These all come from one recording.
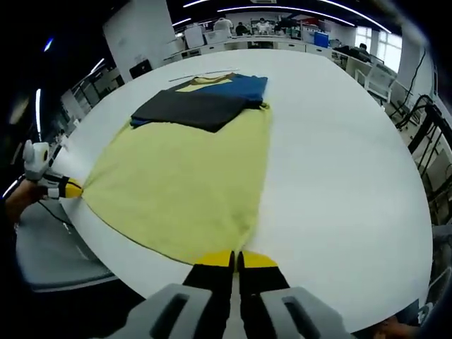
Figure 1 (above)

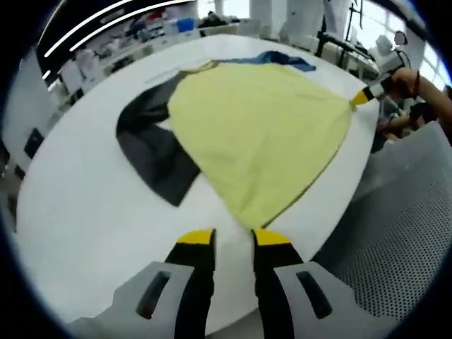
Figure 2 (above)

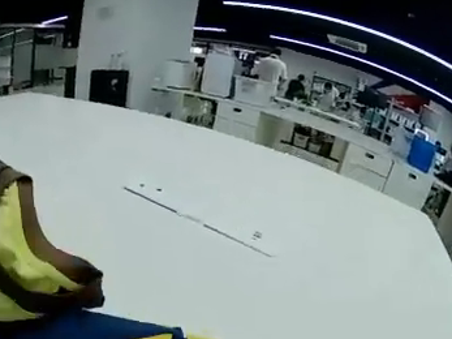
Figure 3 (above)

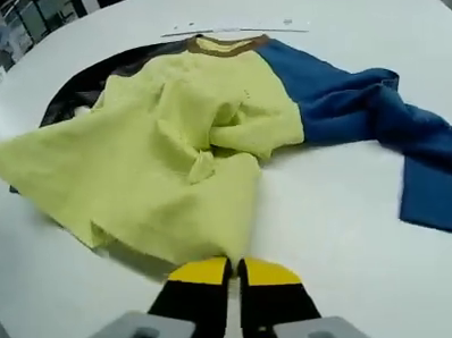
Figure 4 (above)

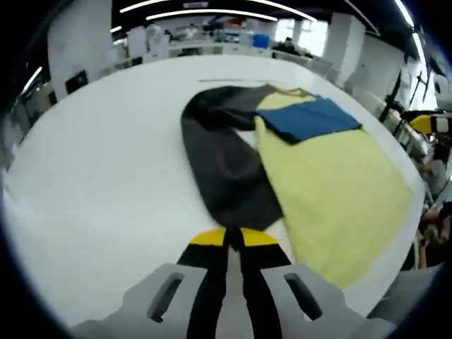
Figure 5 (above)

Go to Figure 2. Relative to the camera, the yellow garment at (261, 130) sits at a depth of 21.1cm.
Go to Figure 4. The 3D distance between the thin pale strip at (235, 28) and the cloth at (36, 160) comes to 37.3cm.
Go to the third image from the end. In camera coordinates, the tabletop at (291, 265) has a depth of 37.2cm.
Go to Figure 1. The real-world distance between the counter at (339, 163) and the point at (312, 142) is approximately 4.7cm.
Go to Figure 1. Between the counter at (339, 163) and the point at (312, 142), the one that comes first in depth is the counter at (339, 163).
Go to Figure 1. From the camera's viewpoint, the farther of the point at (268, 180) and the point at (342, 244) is the point at (268, 180).
